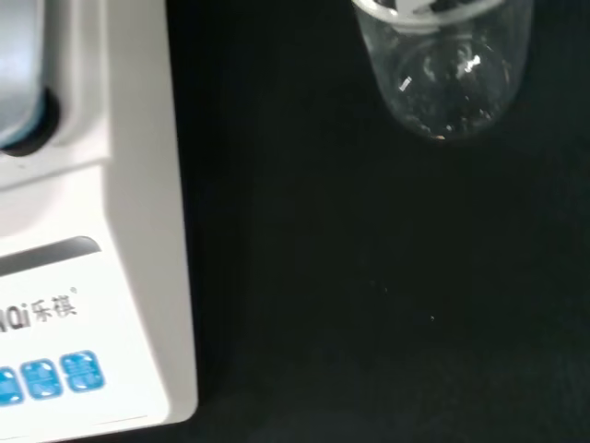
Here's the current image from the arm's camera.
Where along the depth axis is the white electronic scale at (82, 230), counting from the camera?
0.179 metres

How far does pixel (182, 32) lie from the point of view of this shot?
0.261 metres

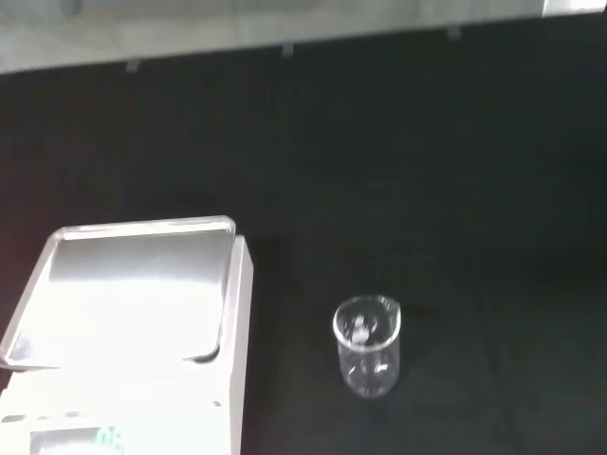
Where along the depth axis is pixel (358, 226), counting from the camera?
0.643 metres

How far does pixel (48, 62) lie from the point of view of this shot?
1.010 metres

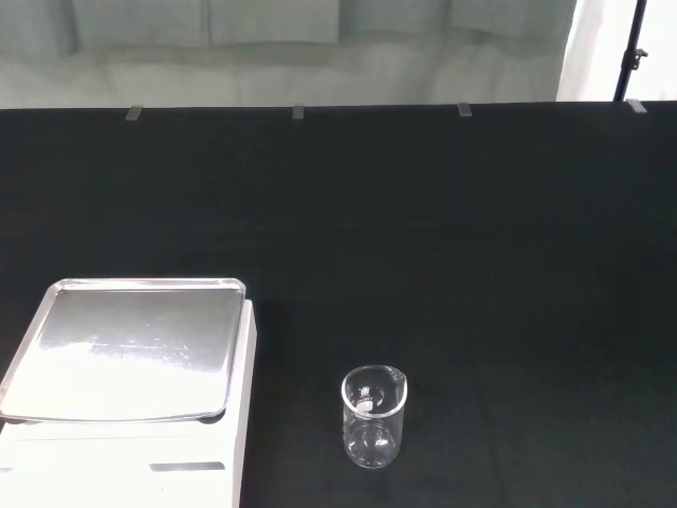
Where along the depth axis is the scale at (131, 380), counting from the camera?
0.536 metres

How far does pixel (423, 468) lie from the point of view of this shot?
0.554 metres

